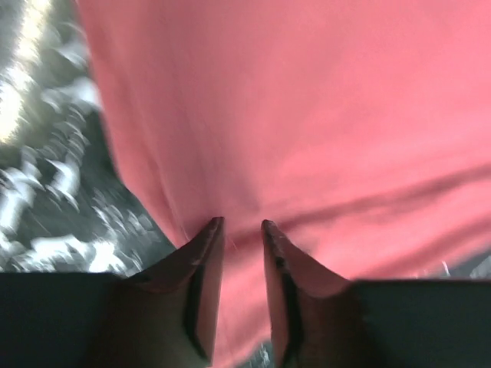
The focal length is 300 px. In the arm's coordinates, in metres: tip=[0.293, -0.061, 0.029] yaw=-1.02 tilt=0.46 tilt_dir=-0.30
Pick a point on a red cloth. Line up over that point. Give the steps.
Red cloth: at (331, 119)
Going straight down, the gripper lands at: (234, 209)
Offset right in the image ≈ 0.054 m
Offset up in the image ≈ 0.043 m
Image right, in the arm's axes = (cos(yaw), sin(yaw)) = (cos(-1.02), sin(-1.02)) = (0.523, -0.852)
Image up, in the arm's axes = (-sin(yaw), cos(yaw)) = (0.852, 0.523)
Move = offset right · image right + offset up · image up = 0.054 · (0.523, -0.852) + 0.043 · (0.852, 0.523) = (0.065, -0.024) m
Goal = tip + move = (0.293, -0.061) + (0.065, -0.024) = (0.358, -0.085) m
Distance to move = √(0.065² + (-0.024)²) = 0.069 m
Lined up before moving (within 0.02 m)? 0.069 ≥ 0.02, so no
